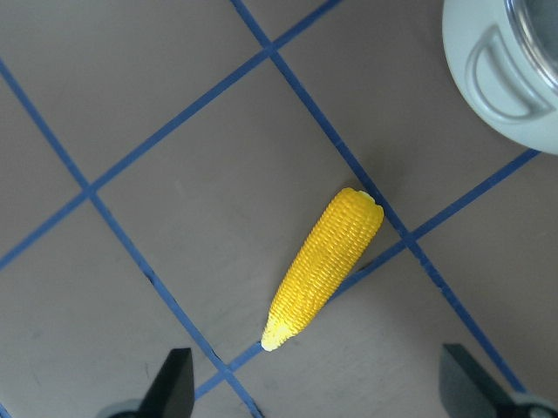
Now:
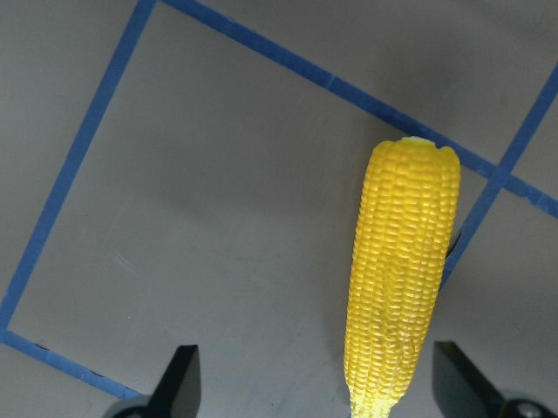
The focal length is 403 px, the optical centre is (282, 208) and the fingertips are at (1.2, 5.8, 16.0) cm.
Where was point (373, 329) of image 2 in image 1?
[296, 283]
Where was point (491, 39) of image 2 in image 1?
[437, 161]
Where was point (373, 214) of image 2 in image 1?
[324, 222]
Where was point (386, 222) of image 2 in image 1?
[329, 229]
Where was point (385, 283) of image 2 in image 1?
[313, 260]
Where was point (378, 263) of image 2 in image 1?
[315, 249]
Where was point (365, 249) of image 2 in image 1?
[312, 239]
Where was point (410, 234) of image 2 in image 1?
[337, 240]
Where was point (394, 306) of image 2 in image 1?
[312, 275]
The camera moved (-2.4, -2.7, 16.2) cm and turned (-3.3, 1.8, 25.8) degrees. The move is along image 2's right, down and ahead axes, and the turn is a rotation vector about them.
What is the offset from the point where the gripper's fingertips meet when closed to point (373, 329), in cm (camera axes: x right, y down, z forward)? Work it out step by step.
In image 1: (296, 283)
Lens distortion: small
With the camera's turn undone = (296, 283) rotated by (3.3, -1.8, -25.8) degrees = (310, 249)
Shift in y = 249 - 329 = -80 px
Pixels from centre = 249 - 208 = 41 px
Depth = (focal length * move down - pixels from centre * move ahead) / shift = (403 * (-2.7) - 41 * 16.2) / (-80) = (-1088.1 - 664.2) / (-80) = -1752.3 / (-80) = 21.9 cm
Right of the camera = (x - centre x) * depth / focal length = (373 - 282) * 21.9 / 403 = 4.9 cm
Down from the camera = (y - centre y) * depth / focal length = (329 - 208) * 21.9 / 403 = 6.6 cm
Offset = (right, down, depth) - fingertips = (4.9, 6.6, 21.9) - (1.2, 5.8, 16.0) = (3.7, 0.8, 5.9) cm
Is that point where the fingertips would close? no
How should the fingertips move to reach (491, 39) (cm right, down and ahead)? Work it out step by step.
In image 1: (437, 161)
Lens distortion: small
With the camera's turn undone = (437, 161) rotated by (3.3, -1.8, -25.8) degrees = (384, 78)
Shift in x = 384 - 491 = -107 px
Pixels from centre = 384 - 282 = 102 px
Depth = (focal length * move right - pixels from centre * move ahead) / shift = (403 * (-2.4) - 102 * 16.2) / (-107) = (-967.2 - 1652.4) / (-107) = -2619.6 / (-107) = 24.5 cm
Right of the camera = (x - centre x) * depth / focal length = (491 - 282) * 24.5 / 403 = 12.7 cm
Down from the camera = (y - centre y) * depth / focal length = (39 - 208) * 24.5 / 403 = -10.3 cm
Offset = (right, down, depth) - fingertips = (12.7, -10.3, 24.5) - (1.2, 5.8, 16.0) = (11.5, -16.1, 8.5) cm
Is that point where the fingertips would close? no
